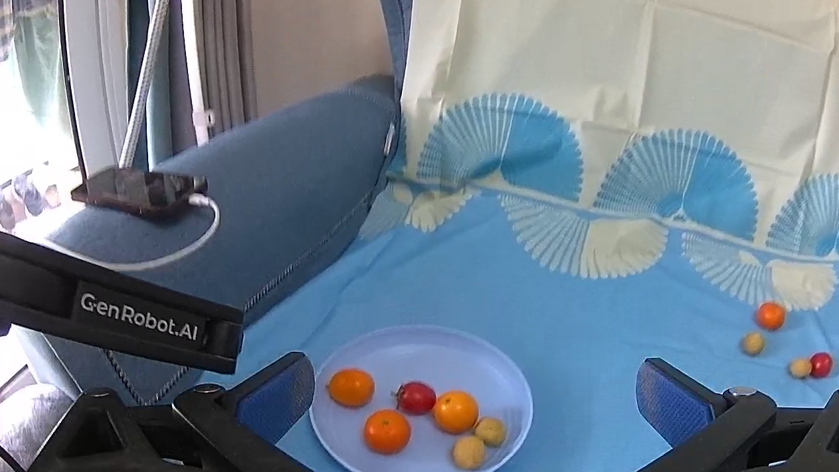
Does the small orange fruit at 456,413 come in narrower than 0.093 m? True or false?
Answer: True
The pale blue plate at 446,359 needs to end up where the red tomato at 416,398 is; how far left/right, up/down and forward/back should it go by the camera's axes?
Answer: 0.022 m left, 0.020 m down, 0.064 m back
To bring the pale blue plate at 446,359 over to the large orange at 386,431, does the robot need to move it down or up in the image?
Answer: Down
